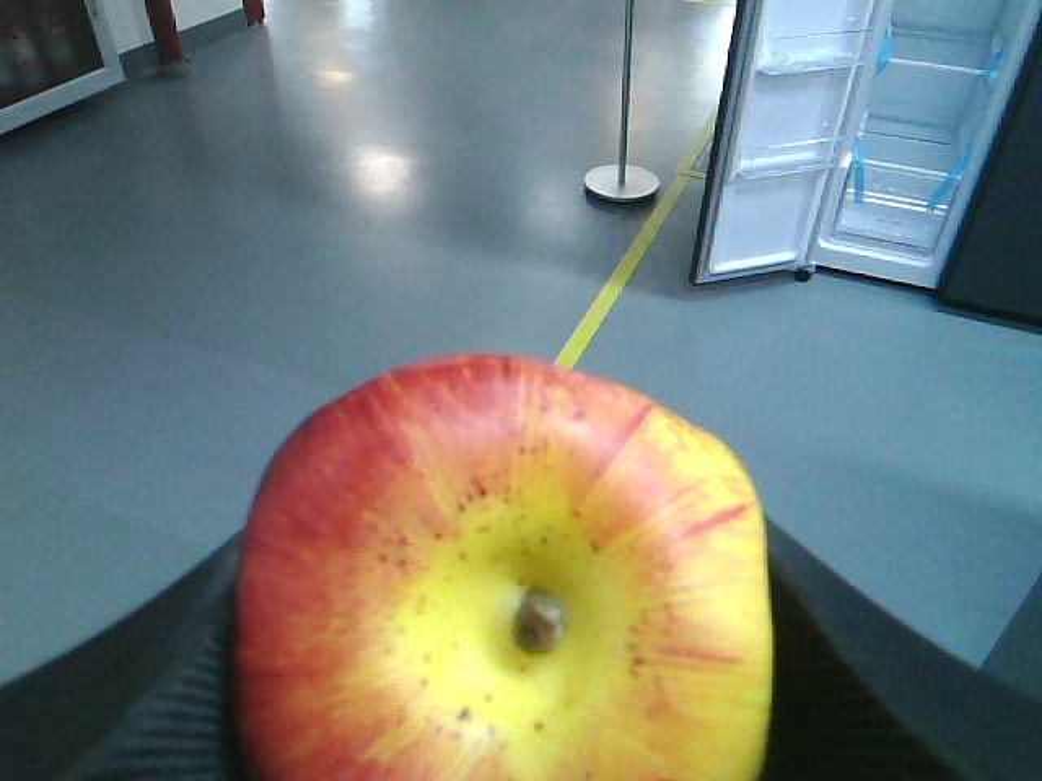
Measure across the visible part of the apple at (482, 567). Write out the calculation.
Real size ≈ 6.0 cm
Edges: (240, 567), (767, 567)
Size in the image = 767 − 240 = 527 px
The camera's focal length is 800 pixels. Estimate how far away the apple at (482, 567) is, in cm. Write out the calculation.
Distance from the camera = focal length × real size ÷ size in the image = 800 × 6.0 ÷ 527 = 9.1 cm
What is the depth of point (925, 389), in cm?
203.2
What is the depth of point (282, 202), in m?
2.857
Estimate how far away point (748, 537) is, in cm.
9.5
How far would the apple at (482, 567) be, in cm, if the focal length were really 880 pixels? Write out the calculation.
Distance from the camera = focal length × real size ÷ size in the image = 880 × 6.0 ÷ 527 = 10.0 cm
